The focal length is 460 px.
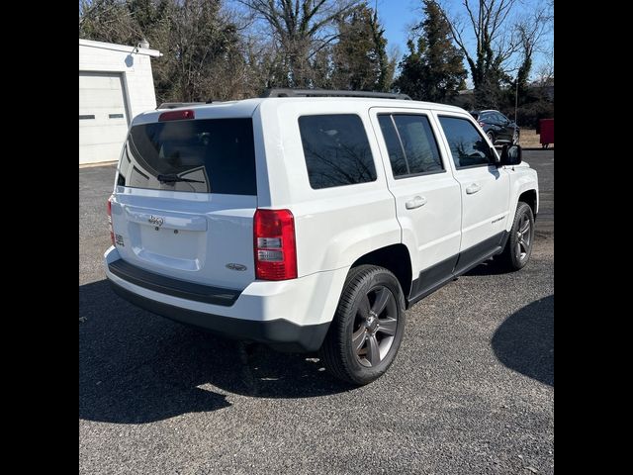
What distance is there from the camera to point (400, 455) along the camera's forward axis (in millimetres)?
2402

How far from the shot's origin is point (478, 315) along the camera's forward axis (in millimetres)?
4102

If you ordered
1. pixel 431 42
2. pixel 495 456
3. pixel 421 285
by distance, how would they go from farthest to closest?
pixel 431 42, pixel 421 285, pixel 495 456

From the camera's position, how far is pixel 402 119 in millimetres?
3523

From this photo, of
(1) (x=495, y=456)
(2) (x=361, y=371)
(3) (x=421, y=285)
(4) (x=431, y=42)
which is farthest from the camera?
(4) (x=431, y=42)

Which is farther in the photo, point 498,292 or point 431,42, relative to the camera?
point 431,42

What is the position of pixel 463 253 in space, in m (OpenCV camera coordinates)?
(1.30, 0.14, 4.07)

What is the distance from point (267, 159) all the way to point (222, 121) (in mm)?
427

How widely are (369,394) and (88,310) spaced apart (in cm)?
298

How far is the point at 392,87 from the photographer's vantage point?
36781 millimetres

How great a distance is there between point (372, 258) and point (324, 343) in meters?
0.69

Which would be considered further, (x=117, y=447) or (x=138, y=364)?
(x=138, y=364)

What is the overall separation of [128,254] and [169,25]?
23034mm

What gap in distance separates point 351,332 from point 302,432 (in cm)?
66

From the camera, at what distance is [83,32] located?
20.9 m

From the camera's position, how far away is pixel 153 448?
2523mm

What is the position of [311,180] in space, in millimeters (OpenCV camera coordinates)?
(-32, -330, 2652)

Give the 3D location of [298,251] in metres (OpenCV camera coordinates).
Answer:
(-0.10, 0.08, 2.51)

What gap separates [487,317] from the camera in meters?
4.05

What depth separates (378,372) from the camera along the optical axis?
10.2 ft

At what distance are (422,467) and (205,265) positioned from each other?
5.22 ft

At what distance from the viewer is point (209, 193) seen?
266cm

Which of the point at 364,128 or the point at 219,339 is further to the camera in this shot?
the point at 219,339
